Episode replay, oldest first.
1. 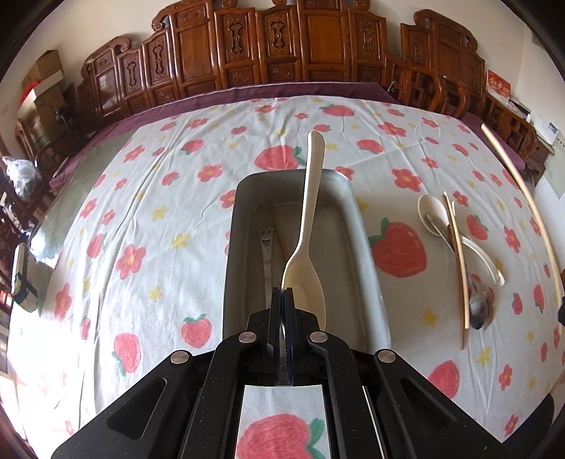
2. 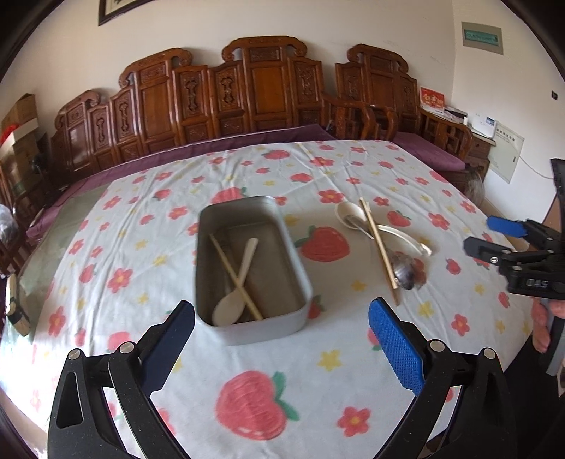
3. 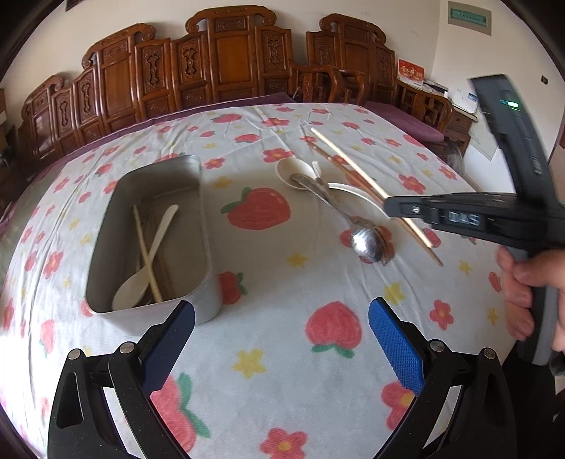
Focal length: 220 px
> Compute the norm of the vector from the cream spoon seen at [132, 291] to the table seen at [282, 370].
0.152 m
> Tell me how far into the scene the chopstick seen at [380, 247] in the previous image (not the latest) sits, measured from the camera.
0.306 m
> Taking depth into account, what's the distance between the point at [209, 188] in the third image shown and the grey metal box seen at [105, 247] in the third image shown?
0.166 m
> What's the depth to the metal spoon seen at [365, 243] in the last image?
0.216 m
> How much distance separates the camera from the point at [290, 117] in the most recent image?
0.500 m
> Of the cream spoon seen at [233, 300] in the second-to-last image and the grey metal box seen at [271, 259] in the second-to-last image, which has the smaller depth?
the cream spoon
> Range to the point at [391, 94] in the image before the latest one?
1.149 m
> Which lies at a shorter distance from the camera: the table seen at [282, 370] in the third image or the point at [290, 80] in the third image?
the table seen at [282, 370] in the third image
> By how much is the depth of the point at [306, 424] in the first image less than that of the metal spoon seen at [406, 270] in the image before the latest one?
0.129 m
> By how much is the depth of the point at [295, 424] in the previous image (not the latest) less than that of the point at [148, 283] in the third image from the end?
0.071 m
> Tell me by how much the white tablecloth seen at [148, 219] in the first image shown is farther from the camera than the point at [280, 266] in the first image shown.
0.056 m
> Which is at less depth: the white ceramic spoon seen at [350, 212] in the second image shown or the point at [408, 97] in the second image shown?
the white ceramic spoon seen at [350, 212] in the second image shown
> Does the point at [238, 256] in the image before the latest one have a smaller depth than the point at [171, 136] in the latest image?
yes
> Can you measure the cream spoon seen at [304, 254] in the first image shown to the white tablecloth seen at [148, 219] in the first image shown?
0.261 m
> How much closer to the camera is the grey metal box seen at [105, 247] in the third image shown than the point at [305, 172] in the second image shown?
0.341 m
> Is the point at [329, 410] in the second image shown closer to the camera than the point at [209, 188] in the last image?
yes
